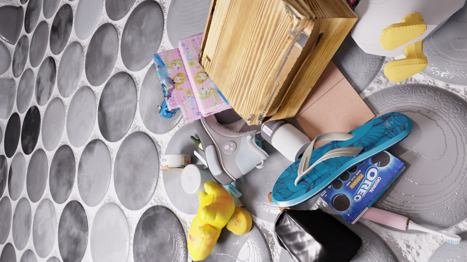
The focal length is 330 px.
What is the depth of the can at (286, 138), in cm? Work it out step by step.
Edge pixels: (264, 123), (301, 154)
True size across the line of sight ≈ 11.0 cm
Apparent size = √((301 - 264)² + (154 - 123)²) = 48 px
Depth = focal length · true size / apparent size = 330 · 11.0 / 48 = 75.6 cm
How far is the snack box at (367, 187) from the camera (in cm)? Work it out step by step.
Edge pixels: (334, 210), (391, 154)
True size across the line of sight ≈ 15.3 cm
Apparent size = √((391 - 334)² + (210 - 154)²) = 80 px
Depth = focal length · true size / apparent size = 330 · 15.3 / 80 = 63.1 cm
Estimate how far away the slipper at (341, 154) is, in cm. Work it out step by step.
Edge pixels: (273, 202), (407, 116)
True size across the line of sight ≈ 30.5 cm
Apparent size = √((407 - 273)² + (202 - 116)²) = 159 px
Depth = focal length · true size / apparent size = 330 · 30.5 / 159 = 63.3 cm
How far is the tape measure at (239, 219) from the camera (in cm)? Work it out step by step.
Edge pixels: (246, 210), (234, 234)
True size across the line of sight ≈ 6.6 cm
Apparent size = √((246 - 234)² + (234 - 210)²) = 27 px
Depth = focal length · true size / apparent size = 330 · 6.6 / 27 = 80.7 cm
